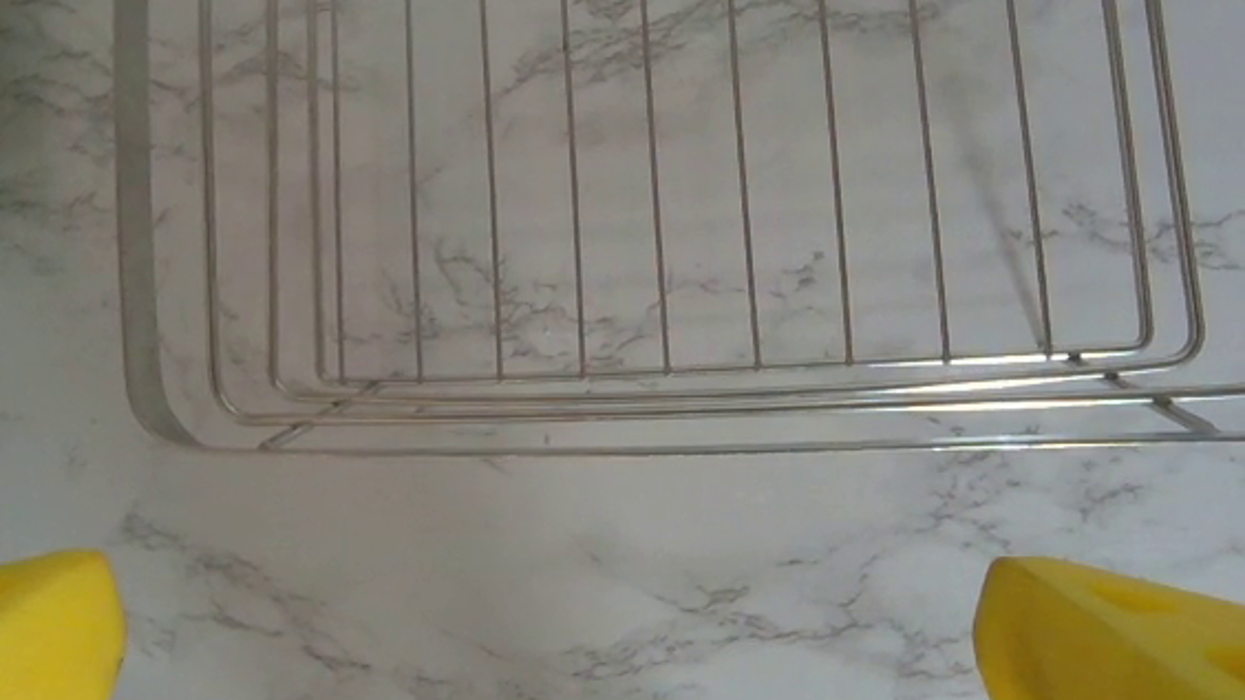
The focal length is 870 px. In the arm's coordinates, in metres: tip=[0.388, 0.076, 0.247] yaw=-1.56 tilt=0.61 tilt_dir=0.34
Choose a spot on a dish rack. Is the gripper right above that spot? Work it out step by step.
Dish rack: pixel (703, 80)
Spot straight below the gripper: (689, 449)
Offset right in the picture ≈ 0.008 m
Offset up in the picture ≈ 0.138 m
Picture right, in the arm's axes = (cos(yaw), sin(yaw)) = (cos(-1.56), sin(-1.56)) = (0.011, -1.000)
Picture up, in the arm's axes = (-sin(yaw), cos(yaw)) = (1.000, 0.011)
Move = offset right * picture right + offset up * picture up = 0.008 * (0.011, -1.000) + 0.138 * (1.000, 0.011) = (0.138, -0.006) m
Target = tip + move = (0.388, 0.076) + (0.138, -0.006) = (0.526, 0.070) m
Length of the move = sqrt(0.138^2 + (-0.006)^2) = 0.138 m
Lined up (within 0.02 m)? 0.138 >= 0.02, so no
